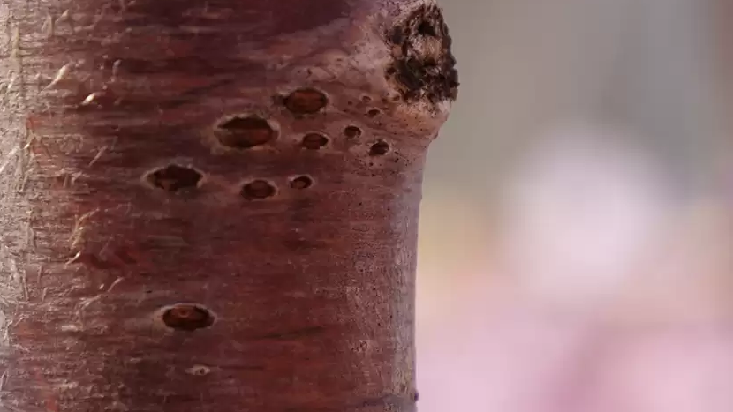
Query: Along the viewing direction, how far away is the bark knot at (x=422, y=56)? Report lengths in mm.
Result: 368 mm
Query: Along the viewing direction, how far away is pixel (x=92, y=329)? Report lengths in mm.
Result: 358 mm
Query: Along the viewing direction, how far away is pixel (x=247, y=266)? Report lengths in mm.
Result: 358 mm
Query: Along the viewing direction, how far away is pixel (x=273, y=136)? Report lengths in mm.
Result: 355 mm
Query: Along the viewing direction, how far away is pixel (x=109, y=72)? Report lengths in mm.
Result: 354 mm
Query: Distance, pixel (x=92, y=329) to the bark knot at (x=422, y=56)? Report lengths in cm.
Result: 7.4 cm
